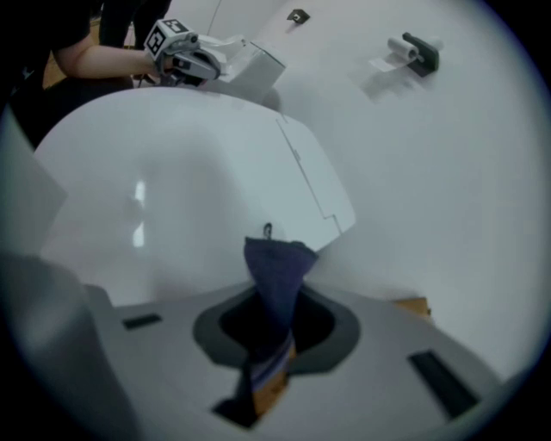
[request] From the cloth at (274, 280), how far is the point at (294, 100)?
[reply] 94.9 centimetres
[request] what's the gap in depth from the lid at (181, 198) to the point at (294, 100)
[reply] 50.8 centimetres
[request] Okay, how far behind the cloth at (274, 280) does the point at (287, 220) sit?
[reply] 12.1 centimetres
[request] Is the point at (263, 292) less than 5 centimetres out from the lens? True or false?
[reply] false
